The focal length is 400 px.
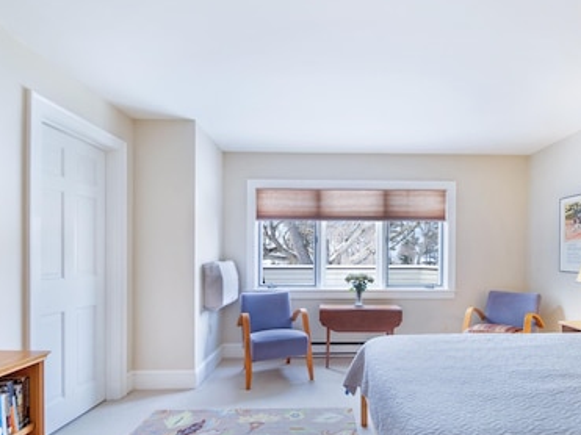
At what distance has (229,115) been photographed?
340 centimetres

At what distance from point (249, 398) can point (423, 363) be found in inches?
69.9

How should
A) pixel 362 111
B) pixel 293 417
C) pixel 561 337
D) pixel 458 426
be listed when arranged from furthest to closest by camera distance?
pixel 362 111 > pixel 293 417 > pixel 561 337 > pixel 458 426

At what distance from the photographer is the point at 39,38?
7.86 ft

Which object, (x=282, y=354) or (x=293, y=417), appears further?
(x=282, y=354)

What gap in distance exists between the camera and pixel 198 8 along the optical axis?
2.01 meters

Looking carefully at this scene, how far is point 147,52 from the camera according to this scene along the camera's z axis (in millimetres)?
2452

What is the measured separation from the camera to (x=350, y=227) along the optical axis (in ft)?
15.0

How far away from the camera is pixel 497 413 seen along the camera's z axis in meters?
1.15

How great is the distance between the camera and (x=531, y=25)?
1924 millimetres

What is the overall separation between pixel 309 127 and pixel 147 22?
1708 millimetres

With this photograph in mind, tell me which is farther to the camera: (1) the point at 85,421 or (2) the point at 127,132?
(2) the point at 127,132

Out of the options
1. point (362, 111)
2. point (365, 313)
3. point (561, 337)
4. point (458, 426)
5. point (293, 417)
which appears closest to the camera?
point (458, 426)

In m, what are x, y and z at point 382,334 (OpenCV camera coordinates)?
(1.02, 1.28, 4.14)

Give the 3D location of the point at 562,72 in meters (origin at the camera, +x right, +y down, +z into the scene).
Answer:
(1.66, -0.87, 2.36)

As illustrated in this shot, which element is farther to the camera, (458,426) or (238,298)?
(238,298)

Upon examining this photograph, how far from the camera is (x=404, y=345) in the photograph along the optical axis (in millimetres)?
2130

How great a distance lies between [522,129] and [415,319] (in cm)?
219

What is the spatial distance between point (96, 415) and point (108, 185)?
1.70m

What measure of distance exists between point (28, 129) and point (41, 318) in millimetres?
1092

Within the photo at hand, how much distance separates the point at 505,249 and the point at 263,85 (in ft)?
10.4

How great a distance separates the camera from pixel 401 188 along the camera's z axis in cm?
444

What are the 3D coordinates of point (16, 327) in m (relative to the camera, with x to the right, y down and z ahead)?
(-1.42, 0.61, 2.28)
